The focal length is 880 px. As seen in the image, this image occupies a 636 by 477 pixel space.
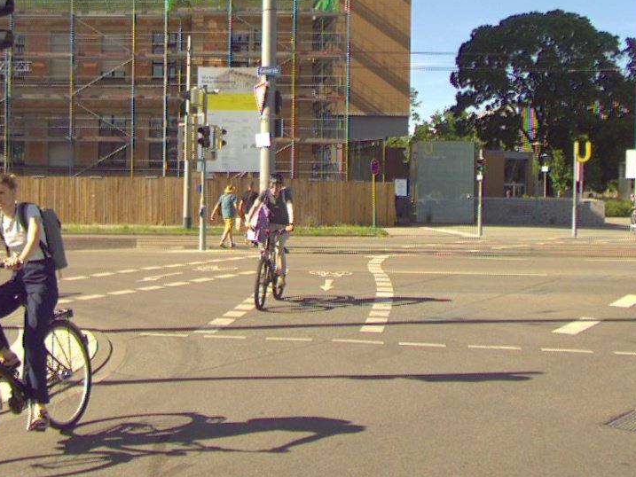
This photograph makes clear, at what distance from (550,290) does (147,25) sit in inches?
1297

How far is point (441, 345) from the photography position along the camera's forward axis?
9551mm

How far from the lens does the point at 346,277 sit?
1592cm

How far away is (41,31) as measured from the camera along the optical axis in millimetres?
42304

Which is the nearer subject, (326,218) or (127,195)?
(127,195)

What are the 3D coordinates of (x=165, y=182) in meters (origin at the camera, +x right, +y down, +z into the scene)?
(-6.63, -2.34, 37.99)

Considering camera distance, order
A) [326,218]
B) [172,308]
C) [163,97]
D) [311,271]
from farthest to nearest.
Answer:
[163,97]
[326,218]
[311,271]
[172,308]

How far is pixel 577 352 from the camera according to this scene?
9400 mm

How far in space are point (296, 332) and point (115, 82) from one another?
35.1 m

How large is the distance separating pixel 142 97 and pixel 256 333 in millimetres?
34883

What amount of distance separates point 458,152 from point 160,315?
3821 centimetres

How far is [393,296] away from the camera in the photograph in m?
13.4

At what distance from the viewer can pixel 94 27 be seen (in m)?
42.9

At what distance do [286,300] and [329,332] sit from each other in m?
3.04

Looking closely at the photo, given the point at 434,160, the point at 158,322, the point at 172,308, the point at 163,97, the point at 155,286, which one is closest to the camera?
the point at 158,322

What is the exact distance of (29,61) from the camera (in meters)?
42.4

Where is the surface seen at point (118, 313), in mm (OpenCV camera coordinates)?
(-2574, 943, 11218)

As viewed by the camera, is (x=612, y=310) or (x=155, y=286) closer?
(x=612, y=310)

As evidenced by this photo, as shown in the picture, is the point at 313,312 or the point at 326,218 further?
the point at 326,218

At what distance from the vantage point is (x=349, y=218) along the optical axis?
1617 inches

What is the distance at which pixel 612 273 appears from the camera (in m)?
17.3

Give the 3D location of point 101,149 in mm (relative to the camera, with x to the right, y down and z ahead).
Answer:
(-12335, -4880, 49263)

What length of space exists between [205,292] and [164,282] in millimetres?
1436
